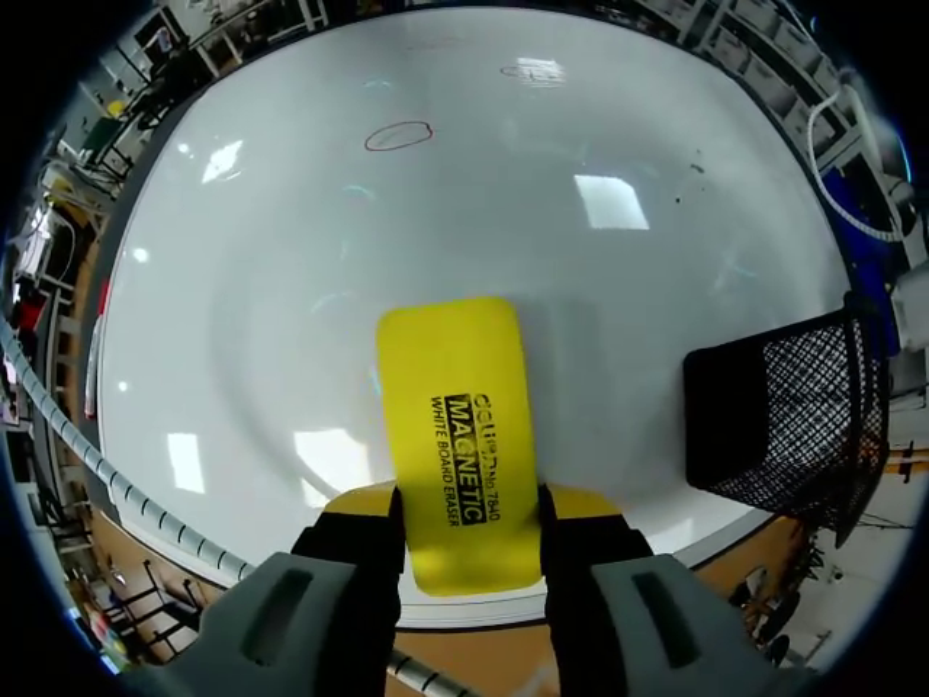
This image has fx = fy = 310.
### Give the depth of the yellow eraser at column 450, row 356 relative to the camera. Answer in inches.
I'd estimate 3.8 in.

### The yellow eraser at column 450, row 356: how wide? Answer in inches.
Maybe 1.8 in.

